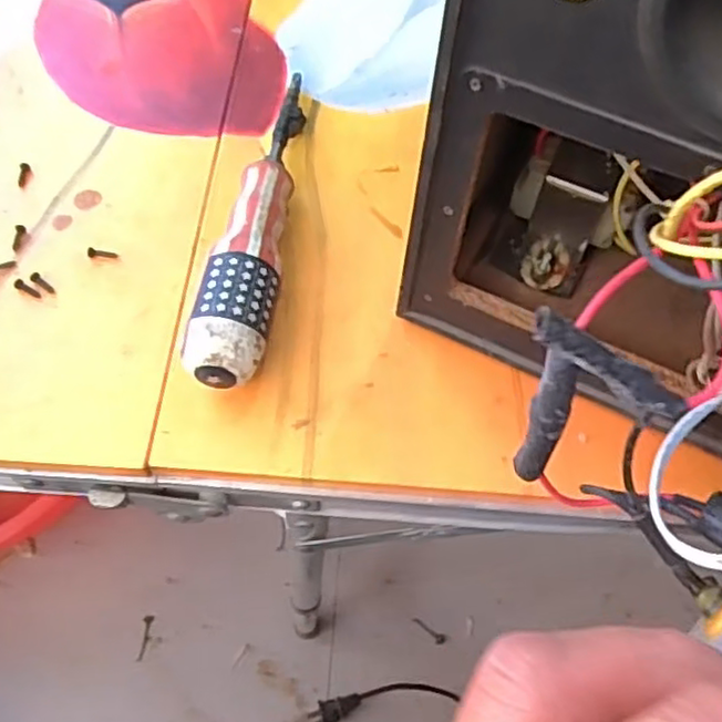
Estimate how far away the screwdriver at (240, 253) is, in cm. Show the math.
Edges: (295, 72), (215, 388)
Actual size across the view: about 14.5 cm
Apparent size = sqrt((295 - 215)^2 + (388 - 72)^2) = 326 px
Focal length: about 740 px
Distance from the camera = focal length * actual size / apparent size = 740 * 14.5 / 326 = 32.9 cm
